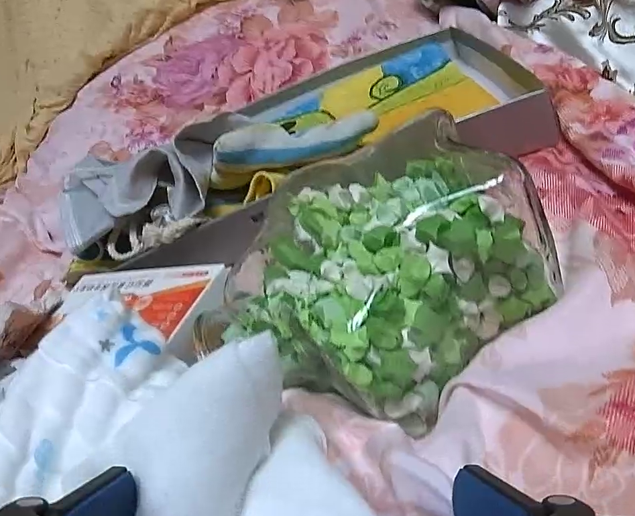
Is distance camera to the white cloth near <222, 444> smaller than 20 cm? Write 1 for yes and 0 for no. 1
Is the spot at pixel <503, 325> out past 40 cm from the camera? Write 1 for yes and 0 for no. 0
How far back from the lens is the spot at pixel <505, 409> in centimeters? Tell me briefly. 16.1 cm, roughly.
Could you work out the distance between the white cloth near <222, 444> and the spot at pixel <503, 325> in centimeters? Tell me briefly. Best guess: 12.0 cm.
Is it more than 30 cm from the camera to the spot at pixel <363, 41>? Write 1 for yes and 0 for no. 1
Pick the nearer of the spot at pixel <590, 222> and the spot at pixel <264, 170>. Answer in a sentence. It's the spot at pixel <590, 222>.
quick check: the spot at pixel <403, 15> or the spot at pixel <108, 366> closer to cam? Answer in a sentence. The spot at pixel <108, 366> is closest.
